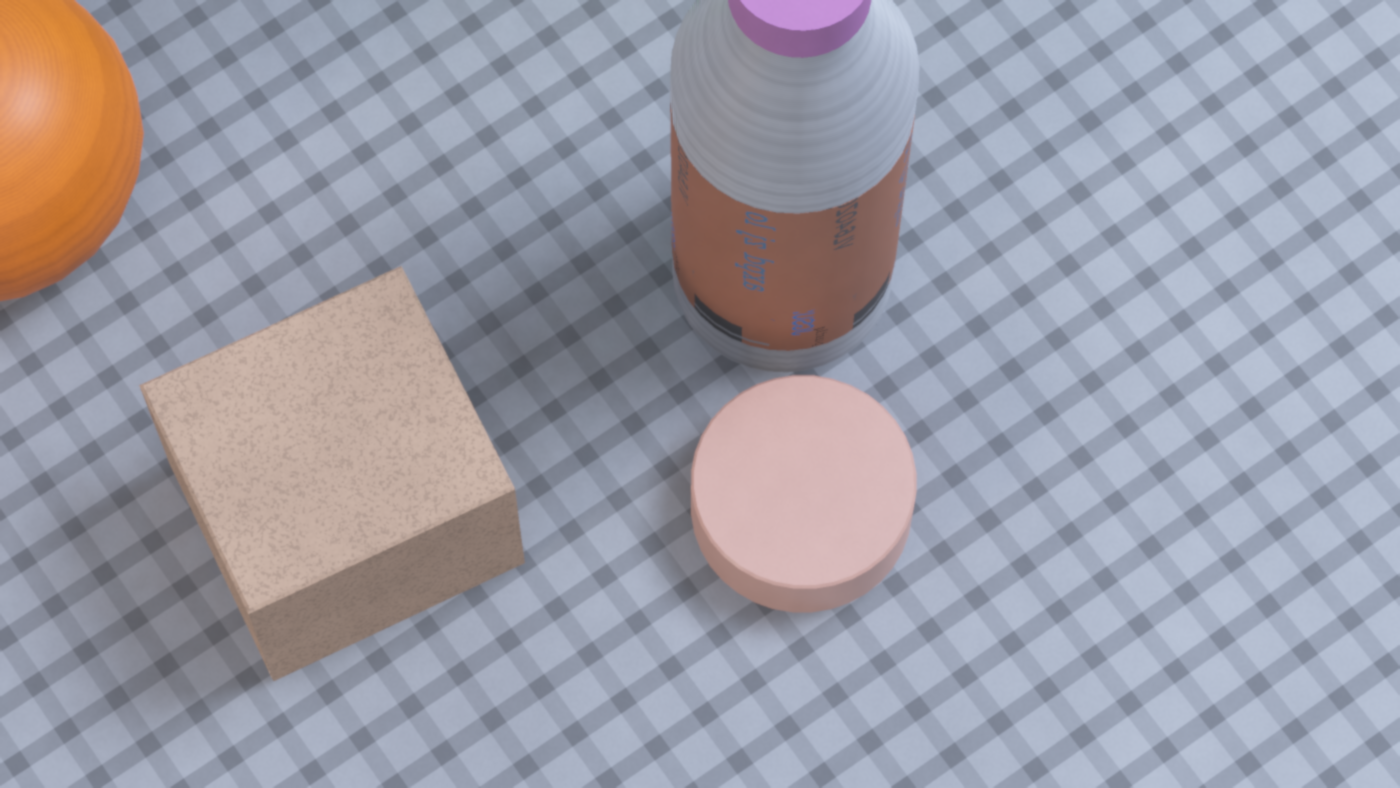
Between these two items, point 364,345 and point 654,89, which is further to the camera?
point 654,89

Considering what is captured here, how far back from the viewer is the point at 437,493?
0.857 metres

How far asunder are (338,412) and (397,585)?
0.146ft

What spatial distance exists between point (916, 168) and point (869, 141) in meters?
0.130

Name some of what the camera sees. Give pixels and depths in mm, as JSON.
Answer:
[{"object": "cylinder", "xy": [802, 493], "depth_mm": 895}]

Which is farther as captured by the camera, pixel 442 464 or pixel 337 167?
pixel 337 167

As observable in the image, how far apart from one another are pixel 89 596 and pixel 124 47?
14.3cm

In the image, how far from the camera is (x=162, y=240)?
93.8cm

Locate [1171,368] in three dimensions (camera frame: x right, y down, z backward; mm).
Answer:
(114, -6, -928)

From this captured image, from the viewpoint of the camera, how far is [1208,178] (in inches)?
37.20

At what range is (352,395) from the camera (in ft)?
2.837

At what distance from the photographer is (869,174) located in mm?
828

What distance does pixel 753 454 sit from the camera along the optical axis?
898 millimetres

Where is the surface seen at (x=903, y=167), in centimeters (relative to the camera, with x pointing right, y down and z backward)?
(4.5, -5.0, -85.1)

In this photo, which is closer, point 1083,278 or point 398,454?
point 398,454

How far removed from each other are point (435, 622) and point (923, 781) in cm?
12.1

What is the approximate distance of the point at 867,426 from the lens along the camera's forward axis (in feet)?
2.955

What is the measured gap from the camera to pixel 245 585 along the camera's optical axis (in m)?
0.849
